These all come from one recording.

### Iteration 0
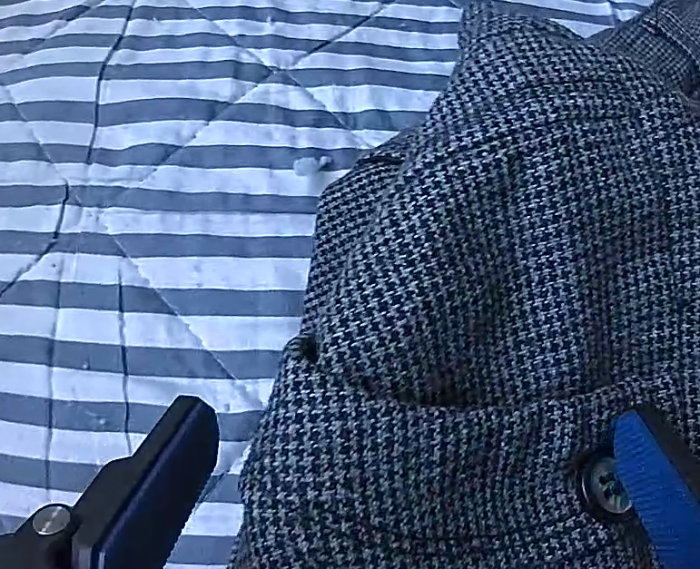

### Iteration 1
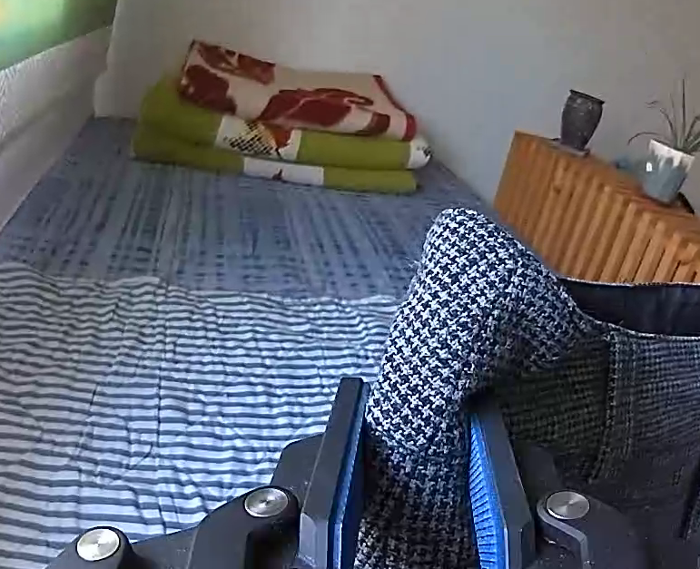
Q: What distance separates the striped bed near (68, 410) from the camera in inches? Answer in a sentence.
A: The depth is 28.4 inches.
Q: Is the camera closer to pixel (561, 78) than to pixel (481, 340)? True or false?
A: false
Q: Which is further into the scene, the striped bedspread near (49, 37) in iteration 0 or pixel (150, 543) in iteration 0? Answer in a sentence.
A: That would be the striped bedspread near (49, 37) in iteration 0.
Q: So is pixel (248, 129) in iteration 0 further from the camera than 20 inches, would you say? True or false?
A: false
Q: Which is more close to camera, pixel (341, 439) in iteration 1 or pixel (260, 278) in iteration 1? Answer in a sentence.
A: Pixel (341, 439) in iteration 1 is nearer the lens.
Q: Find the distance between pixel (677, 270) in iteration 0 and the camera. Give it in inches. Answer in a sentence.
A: I'd estimate 4.9 inches.
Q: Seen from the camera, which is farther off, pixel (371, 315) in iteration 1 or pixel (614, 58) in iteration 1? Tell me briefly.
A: Looks like pixel (614, 58) in iteration 1.
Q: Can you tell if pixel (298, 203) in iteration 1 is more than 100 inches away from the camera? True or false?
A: false
